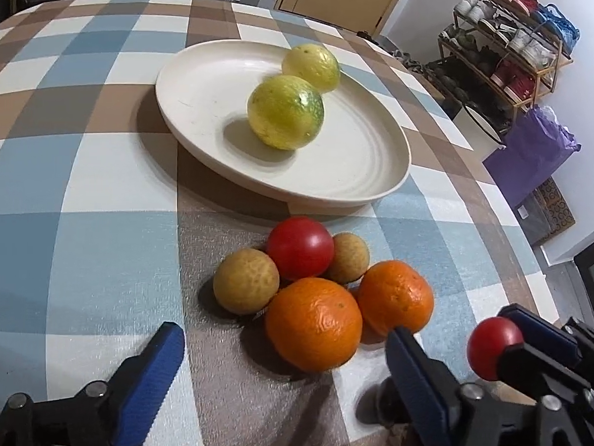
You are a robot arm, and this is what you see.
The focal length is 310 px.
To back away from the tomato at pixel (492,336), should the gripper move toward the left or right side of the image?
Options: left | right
left

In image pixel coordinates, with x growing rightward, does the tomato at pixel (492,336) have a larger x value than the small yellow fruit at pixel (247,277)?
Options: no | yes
yes

